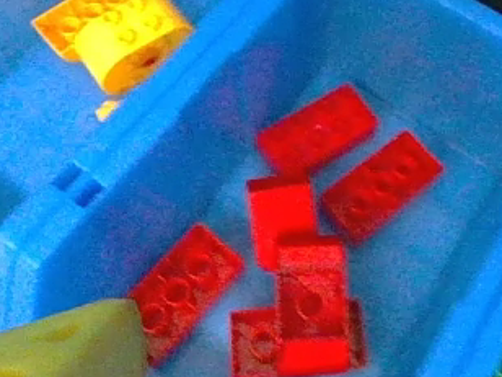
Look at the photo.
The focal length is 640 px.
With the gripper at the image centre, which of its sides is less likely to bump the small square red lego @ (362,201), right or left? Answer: Left
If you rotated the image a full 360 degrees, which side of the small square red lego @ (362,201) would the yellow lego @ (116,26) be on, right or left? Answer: Left
